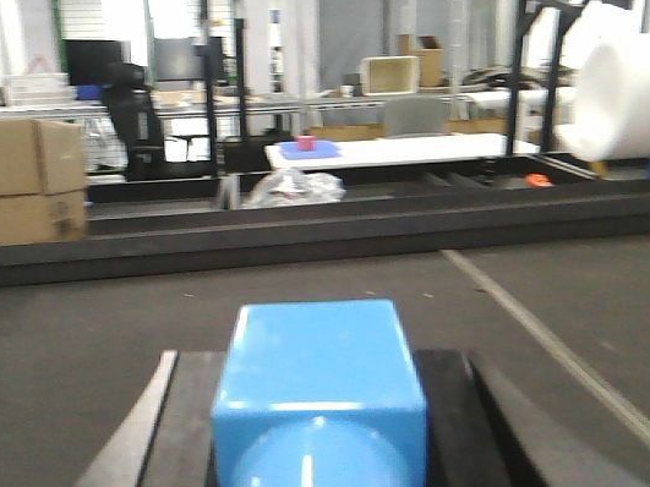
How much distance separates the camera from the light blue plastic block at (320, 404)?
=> The light blue plastic block at (320, 404) has a depth from the camera of 0.082m.
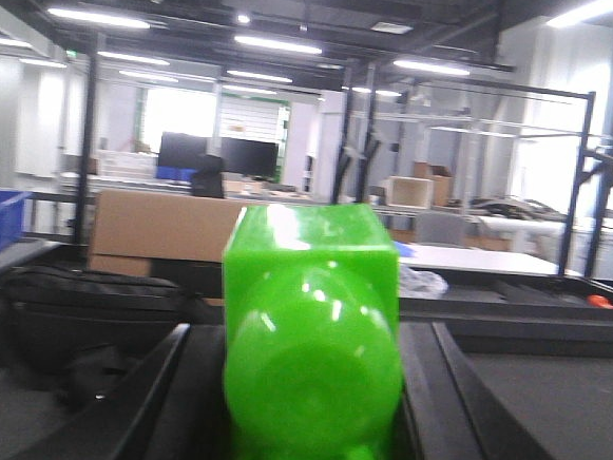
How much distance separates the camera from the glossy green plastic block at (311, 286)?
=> The glossy green plastic block at (311, 286) has a depth from the camera of 0.087m.
